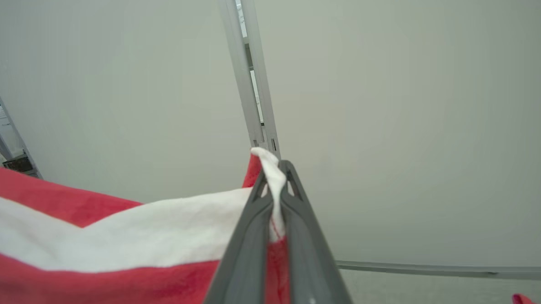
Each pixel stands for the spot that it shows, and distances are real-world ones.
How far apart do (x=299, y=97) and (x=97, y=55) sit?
0.602 metres

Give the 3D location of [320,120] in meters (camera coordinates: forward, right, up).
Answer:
(0.549, 0.122, 0.077)

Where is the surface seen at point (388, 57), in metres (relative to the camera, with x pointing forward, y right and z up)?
(0.465, 0.248, 0.197)

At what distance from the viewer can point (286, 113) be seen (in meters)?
0.566

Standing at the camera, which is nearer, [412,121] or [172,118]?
[412,121]

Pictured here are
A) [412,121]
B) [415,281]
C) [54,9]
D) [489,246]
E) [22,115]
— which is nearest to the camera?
[415,281]

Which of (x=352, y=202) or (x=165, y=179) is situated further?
(x=165, y=179)

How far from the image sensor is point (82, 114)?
727 millimetres

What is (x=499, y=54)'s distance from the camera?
0.414 m

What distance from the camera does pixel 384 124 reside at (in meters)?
0.514

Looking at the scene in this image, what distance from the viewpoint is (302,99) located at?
54.2cm

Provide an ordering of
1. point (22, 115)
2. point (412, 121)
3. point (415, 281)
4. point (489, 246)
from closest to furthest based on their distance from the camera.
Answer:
point (415, 281) < point (412, 121) < point (489, 246) < point (22, 115)

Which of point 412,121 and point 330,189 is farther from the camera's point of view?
point 330,189

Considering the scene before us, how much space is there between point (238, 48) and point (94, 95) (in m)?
0.502

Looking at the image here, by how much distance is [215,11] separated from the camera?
52.2 cm

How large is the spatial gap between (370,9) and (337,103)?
0.647ft

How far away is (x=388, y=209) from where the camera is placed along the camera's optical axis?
0.587 m

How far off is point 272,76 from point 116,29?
45.5 centimetres

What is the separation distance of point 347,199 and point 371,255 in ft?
0.650

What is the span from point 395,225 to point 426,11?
50.3cm

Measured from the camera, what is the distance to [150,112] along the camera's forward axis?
26.10 inches

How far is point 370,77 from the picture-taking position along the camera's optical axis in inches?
19.21

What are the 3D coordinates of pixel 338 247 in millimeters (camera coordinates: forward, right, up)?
(672, 204, -285)
